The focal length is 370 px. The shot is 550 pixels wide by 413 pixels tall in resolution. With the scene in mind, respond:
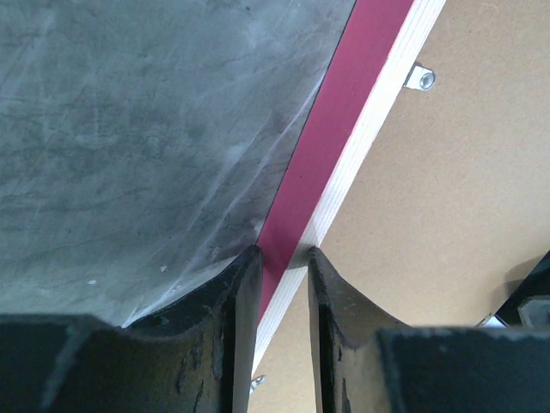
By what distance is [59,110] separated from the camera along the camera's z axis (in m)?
0.083

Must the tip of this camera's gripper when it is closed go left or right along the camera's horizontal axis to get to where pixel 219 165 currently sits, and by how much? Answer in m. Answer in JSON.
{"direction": "left", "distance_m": 0.021}

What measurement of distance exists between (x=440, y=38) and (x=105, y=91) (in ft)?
0.369

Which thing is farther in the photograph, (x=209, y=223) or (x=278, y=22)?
(x=209, y=223)

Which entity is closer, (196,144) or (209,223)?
(196,144)

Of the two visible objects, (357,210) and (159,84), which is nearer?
(159,84)

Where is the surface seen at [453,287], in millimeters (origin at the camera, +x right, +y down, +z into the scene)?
(140, 64, 282)

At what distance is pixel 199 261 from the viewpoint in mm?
142

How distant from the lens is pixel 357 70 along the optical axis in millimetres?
114

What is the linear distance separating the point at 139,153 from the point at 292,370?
18.0 cm

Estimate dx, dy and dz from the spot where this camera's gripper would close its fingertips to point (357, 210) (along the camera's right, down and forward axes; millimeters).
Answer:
(33, -17, 15)

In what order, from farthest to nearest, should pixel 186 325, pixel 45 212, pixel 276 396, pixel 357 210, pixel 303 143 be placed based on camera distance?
pixel 276 396 > pixel 357 210 > pixel 303 143 > pixel 45 212 > pixel 186 325

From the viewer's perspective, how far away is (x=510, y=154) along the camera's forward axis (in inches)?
7.99

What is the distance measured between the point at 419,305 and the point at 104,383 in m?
0.269

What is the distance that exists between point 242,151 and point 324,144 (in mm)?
28

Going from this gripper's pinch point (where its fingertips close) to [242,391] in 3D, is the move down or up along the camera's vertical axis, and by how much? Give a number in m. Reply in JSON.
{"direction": "down", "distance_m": 0.034}

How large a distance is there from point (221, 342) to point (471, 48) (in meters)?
0.140

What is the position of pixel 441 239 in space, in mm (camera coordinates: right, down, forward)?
(102, 20, 222)

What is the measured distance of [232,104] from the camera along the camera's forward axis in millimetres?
108

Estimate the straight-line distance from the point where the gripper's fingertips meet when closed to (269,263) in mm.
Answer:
8

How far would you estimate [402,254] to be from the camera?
0.682ft

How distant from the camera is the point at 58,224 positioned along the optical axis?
100mm

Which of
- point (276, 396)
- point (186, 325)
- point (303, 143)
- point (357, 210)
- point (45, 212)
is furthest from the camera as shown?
point (276, 396)

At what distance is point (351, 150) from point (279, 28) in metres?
0.044

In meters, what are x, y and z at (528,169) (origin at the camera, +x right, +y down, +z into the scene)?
(0.163, -0.024, 0.226)

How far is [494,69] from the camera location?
0.501ft

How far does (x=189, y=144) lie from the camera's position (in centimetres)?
10.8
